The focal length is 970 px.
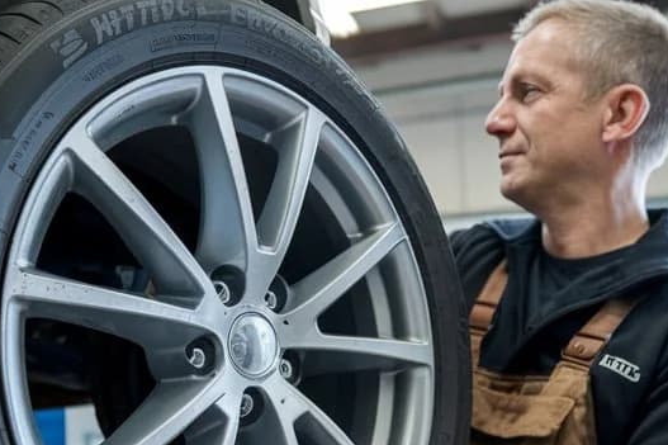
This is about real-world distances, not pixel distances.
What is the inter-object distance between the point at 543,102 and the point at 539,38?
12cm

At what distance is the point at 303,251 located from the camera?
123cm

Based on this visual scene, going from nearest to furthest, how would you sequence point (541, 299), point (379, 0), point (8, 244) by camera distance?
1. point (8, 244)
2. point (541, 299)
3. point (379, 0)

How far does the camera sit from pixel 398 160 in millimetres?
1214

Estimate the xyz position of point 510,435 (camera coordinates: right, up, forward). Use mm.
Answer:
(248, -300, 1348)

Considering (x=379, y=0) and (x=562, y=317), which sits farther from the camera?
(x=379, y=0)

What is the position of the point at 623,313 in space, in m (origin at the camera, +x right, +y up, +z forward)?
(0.41, -0.13, 1.38)

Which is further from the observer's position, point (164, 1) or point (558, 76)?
point (558, 76)

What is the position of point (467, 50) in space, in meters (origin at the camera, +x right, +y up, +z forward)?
(1.21, 1.56, 9.13)

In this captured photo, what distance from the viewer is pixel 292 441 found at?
39.1 inches

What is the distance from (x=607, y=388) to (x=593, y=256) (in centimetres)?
27

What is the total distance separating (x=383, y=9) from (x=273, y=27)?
7344mm

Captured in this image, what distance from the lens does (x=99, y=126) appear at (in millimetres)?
901

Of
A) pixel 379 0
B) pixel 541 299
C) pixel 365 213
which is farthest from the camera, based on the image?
pixel 379 0

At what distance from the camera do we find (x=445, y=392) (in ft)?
3.87

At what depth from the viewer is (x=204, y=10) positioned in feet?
3.28

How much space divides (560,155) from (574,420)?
42 centimetres

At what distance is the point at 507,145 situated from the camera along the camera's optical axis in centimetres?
156

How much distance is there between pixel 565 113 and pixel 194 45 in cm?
73

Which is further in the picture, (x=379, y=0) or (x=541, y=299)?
(x=379, y=0)

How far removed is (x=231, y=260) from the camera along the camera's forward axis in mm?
1001

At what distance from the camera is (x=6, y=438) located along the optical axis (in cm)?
78

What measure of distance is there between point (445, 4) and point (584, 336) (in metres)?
7.26
